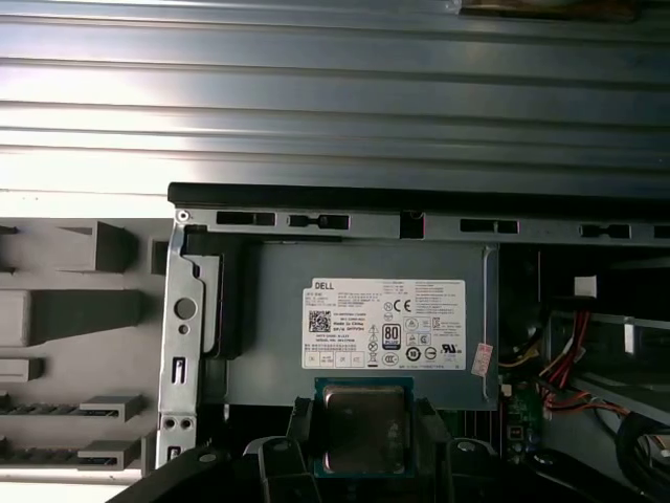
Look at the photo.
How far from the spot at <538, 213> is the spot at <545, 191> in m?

Looks like 0.202 m.

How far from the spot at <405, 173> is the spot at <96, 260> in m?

Looks like 0.260 m.

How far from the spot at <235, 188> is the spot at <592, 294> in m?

Looks like 0.179 m.

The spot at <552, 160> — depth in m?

The camera is 0.367 m from the spot at <552, 160>.

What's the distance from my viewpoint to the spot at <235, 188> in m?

It's 0.188 m away.

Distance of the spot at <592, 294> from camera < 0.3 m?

Yes

